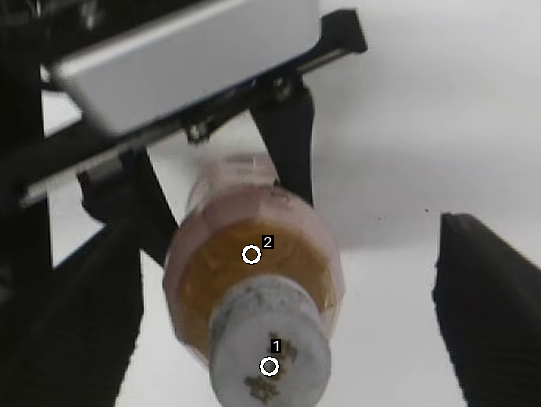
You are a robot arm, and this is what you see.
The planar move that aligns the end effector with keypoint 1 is 6 millimeters left and 30 millimeters down.
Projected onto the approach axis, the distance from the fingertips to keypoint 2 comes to 42 millimeters.
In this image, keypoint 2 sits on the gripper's left.
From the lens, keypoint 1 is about 133 millimeters away.
